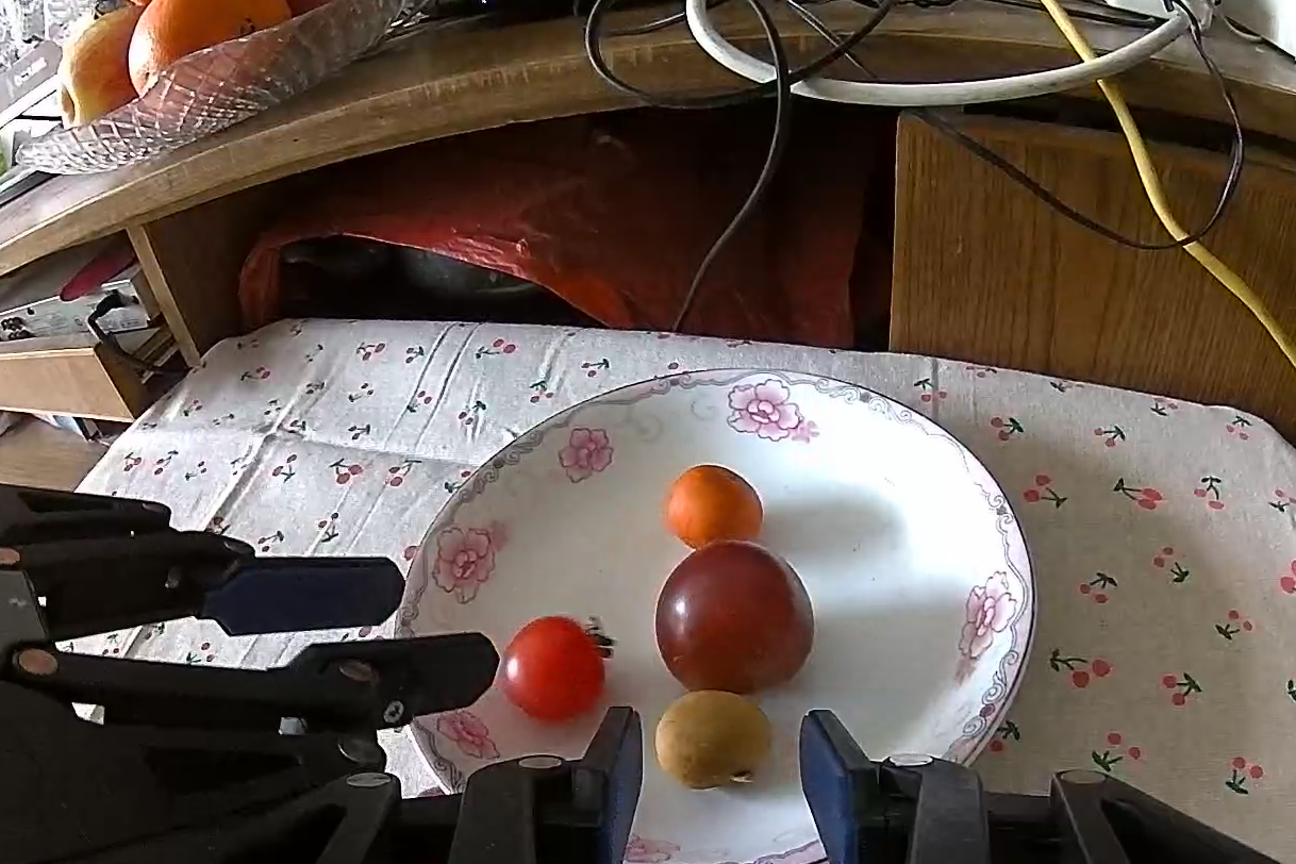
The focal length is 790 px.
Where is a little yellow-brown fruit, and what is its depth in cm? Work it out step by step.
Location: (713, 736)
Edges: (712, 691), (712, 786)
Size in the image = 786 - 691 = 95 px
Physical size: about 2.4 cm
Depth = focal length * physical size / size in the image = 790 * 2.4 / 95 = 20.0 cm
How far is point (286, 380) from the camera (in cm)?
36.4
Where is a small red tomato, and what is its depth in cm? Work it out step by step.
Location: (553, 667)
Edges: (523, 711), (586, 631)
Size in the image = sqrt((586 - 523)^2 + (711 - 631)^2) = 102 px
Physical size: about 2.8 cm
Depth = focal length * physical size / size in the image = 790 * 2.8 / 102 = 21.7 cm
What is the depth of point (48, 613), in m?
0.11
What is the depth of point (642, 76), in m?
0.24
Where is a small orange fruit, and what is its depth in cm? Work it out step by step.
Location: (713, 505)
Edges: (663, 511), (759, 498)
Size in the image = sqrt((759 - 663)^2 + (511 - 498)^2) = 97 px
Physical size: about 3.0 cm
Depth = focal length * physical size / size in the image = 790 * 3.0 / 97 = 24.4 cm
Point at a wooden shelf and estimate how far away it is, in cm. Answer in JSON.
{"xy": [527, 75], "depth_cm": 24.3}
